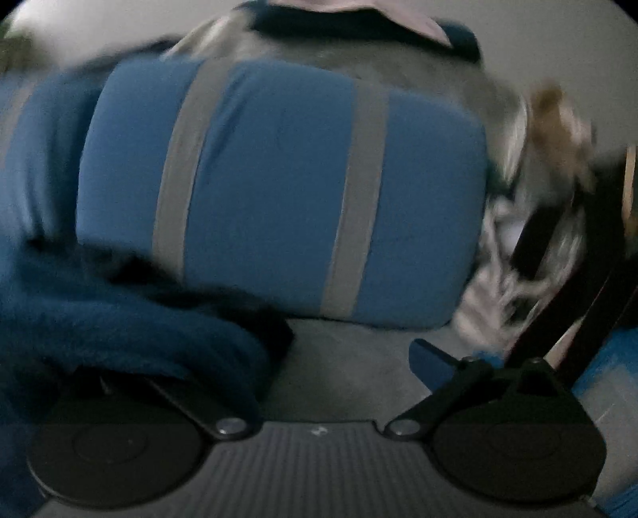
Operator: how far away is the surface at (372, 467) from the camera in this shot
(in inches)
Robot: 1.8 in.
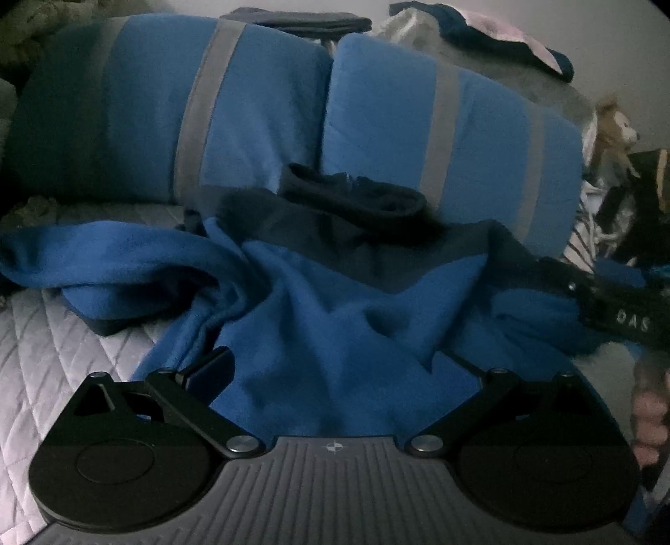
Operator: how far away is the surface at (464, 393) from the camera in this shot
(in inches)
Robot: 4.1 in.
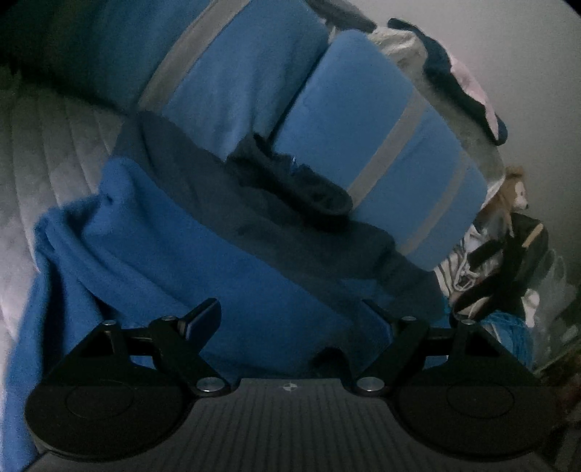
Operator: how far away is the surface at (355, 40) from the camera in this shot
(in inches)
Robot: 14.6 in.
